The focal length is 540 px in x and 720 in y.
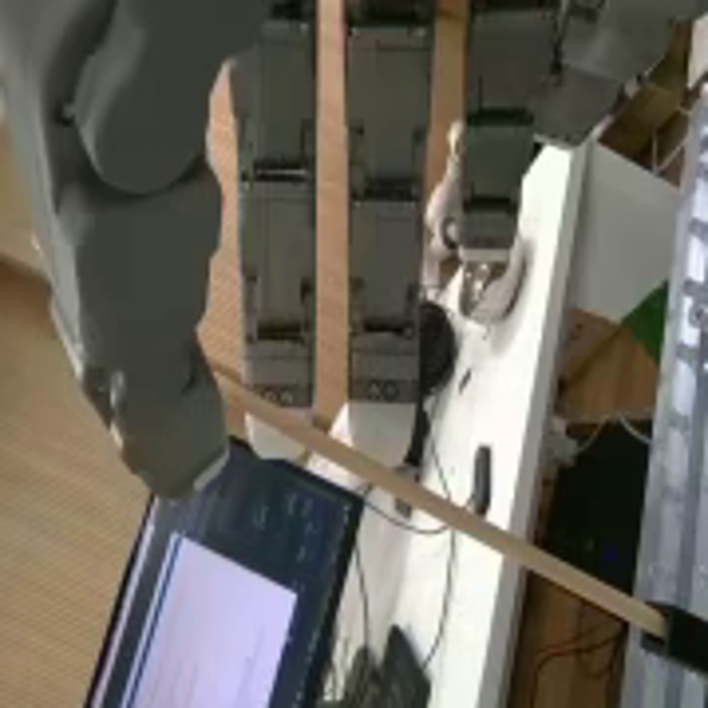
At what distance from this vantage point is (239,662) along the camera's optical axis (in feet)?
2.692

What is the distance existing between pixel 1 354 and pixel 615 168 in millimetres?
2701

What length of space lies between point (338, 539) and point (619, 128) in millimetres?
1641

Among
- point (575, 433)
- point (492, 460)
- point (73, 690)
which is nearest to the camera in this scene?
point (492, 460)

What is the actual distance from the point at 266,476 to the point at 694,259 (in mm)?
698

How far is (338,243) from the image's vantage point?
2.687m

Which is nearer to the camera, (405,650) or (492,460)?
(492,460)

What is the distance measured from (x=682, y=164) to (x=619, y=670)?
1169 mm

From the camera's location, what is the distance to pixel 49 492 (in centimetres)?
243.9

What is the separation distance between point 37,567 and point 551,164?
8.229ft

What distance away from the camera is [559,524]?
94.3 cm

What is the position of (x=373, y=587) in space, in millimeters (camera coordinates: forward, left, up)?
(993, -36, -320)

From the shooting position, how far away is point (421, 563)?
0.765m

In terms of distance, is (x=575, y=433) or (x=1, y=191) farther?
(x=1, y=191)

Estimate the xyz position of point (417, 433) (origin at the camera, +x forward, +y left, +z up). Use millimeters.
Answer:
(876, -101, -96)

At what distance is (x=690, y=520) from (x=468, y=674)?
35.2cm

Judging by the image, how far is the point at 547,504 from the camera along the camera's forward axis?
1.052 metres

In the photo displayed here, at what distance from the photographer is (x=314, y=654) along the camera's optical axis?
2.680 ft

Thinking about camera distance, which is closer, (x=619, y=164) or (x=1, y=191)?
(x=619, y=164)

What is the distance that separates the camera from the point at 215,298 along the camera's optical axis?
254.6 cm

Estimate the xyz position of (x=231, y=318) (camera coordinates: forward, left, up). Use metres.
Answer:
(2.534, 0.574, 0.126)

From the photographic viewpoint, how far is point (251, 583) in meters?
0.837

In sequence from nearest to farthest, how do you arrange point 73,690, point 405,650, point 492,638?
1. point 492,638
2. point 405,650
3. point 73,690
